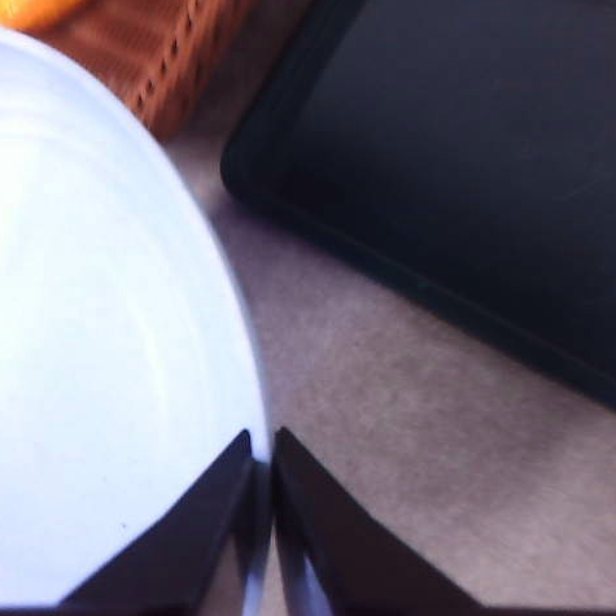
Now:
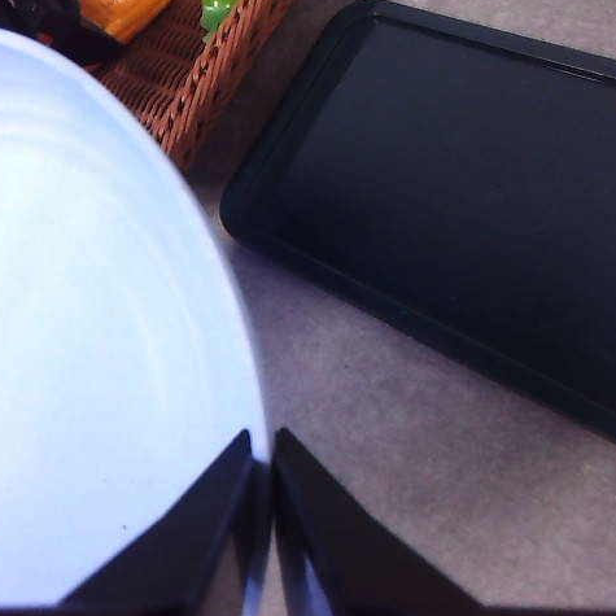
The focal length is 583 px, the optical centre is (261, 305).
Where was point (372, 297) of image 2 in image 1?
[387, 268]
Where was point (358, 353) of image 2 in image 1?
[370, 329]
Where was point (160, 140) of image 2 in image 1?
[152, 91]
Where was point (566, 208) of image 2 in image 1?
[608, 170]
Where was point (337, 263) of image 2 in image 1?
[349, 230]
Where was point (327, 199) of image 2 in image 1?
[338, 157]
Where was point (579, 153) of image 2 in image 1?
out of view
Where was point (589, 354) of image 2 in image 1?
out of view
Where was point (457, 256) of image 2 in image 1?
[482, 223]
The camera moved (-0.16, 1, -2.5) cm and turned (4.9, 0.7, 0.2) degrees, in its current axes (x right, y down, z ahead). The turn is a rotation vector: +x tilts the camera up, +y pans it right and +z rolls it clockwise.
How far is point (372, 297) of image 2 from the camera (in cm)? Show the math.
Match in image 1: (387, 268)
Lens distortion: small
With the camera's turn undone = (387, 268) rotated by (-4.9, -0.7, -0.2) degrees = (379, 318)
Disparity in y = 318 - 297 = 21 px
Pixels from centre = 318 - 305 = 13 px
Depth = (focal length · move down - pixels from centre · move ahead) / disparity = (583 · 1 - 13 · (-2.5)) / 21 = (583 - (-32.5)) / 21 = 615.5 / 21 = 29.3 cm
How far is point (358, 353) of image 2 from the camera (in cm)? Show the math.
Match in image 1: (370, 329)
Lens distortion: small
With the camera's turn undone = (370, 329) rotated by (-4.9, -0.7, -0.2) degrees = (364, 379)
Disparity in y = 379 - 353 = 26 px
Pixels from centre = 379 - 305 = 74 px
Depth = (focal length · move down - pixels from centre · move ahead) / disparity = (583 · 1 - 74 · (-2.5)) / 26 = (583 - (-185)) / 26 = 768 / 26 = 29.5 cm
